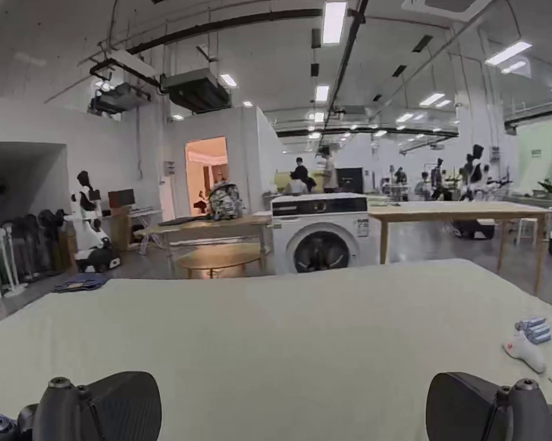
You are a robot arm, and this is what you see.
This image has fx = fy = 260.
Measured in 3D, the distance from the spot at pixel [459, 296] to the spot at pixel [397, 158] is 7.9 m.
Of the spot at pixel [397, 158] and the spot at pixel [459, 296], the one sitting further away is the spot at pixel [397, 158].
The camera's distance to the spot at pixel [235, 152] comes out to 6.5 m.
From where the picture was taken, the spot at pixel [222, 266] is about 1.8 m away.
